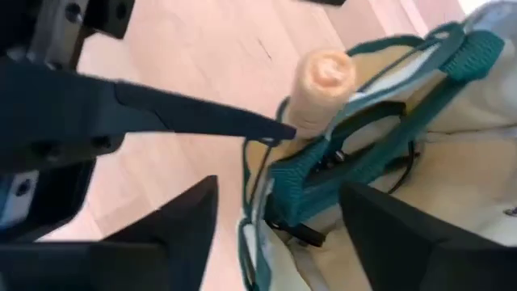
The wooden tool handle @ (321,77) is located 4.9 centimeters from the end effector's fingertips.
